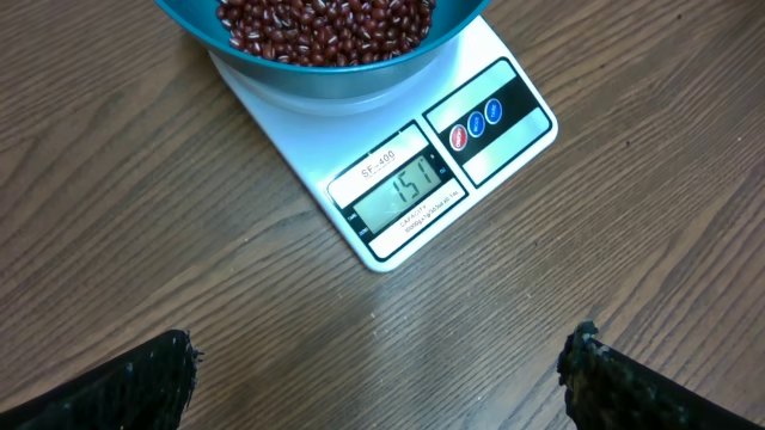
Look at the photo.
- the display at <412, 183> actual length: 2 in
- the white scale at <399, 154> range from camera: 9 in
